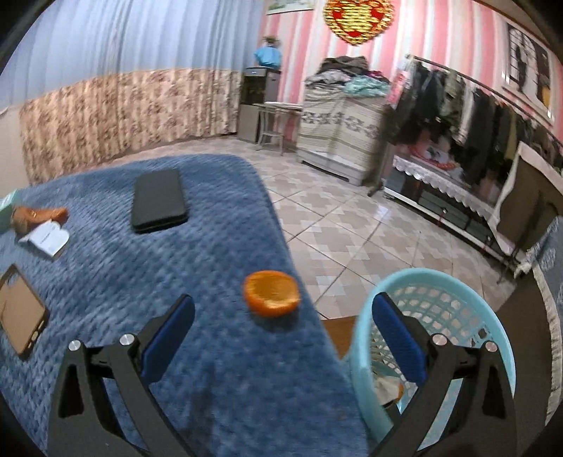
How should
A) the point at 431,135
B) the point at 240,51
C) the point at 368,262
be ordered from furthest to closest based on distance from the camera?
the point at 240,51 → the point at 431,135 → the point at 368,262

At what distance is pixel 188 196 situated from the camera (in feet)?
0.970

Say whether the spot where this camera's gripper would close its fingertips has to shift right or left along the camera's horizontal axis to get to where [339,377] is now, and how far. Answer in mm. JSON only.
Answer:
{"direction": "right", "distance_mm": 43}

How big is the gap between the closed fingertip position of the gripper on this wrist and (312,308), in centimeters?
8.3

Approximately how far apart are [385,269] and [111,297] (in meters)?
1.100

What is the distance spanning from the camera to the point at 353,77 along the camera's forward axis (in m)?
1.515

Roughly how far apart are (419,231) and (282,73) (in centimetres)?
247.1

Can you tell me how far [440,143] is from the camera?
5.033 feet

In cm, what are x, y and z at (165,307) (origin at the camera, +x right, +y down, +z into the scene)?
(-10.1, 6.6, 15.8)

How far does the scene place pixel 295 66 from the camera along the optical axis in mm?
2149

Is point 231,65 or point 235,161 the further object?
point 231,65

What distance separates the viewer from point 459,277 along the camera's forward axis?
3.338 ft

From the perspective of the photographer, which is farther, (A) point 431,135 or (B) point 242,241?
(A) point 431,135

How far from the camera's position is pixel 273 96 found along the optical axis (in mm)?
2423

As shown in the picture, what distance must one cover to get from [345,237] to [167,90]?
7.980 ft

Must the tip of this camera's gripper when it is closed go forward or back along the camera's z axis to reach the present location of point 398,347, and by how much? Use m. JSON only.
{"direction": "back", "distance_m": 0.056}

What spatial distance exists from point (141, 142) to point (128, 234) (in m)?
2.483

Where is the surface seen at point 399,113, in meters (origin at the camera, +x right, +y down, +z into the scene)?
(0.905, -0.911, 1.315)

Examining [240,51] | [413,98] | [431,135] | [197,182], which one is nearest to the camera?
[197,182]

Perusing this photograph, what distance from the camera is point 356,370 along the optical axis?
13.1 cm

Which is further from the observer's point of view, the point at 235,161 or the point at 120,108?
the point at 120,108

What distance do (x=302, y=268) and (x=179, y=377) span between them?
2.759 feet

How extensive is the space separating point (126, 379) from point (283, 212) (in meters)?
1.270

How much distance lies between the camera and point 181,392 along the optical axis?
0.105 meters

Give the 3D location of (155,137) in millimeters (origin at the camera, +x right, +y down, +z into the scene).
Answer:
(-1510, -1099, 2072)

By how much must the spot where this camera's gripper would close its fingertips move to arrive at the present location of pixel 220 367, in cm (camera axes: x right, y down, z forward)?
(-4.5, 6.0, -0.3)

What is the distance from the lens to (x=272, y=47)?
204.8 cm
